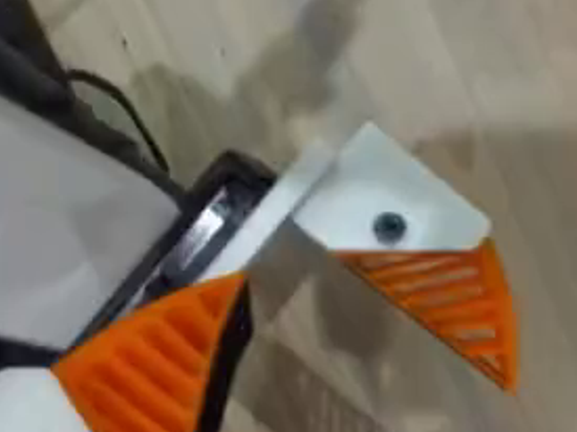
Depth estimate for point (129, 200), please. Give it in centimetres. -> Depth: 20.8 centimetres.
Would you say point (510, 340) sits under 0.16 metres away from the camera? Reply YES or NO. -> NO
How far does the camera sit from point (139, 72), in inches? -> The depth is 16.1 inches.
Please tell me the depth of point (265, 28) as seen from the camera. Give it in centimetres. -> That's 39.0 centimetres.
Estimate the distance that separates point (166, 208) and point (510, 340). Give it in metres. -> Best guess: 0.112 metres.
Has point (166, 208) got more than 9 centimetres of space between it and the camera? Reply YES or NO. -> YES
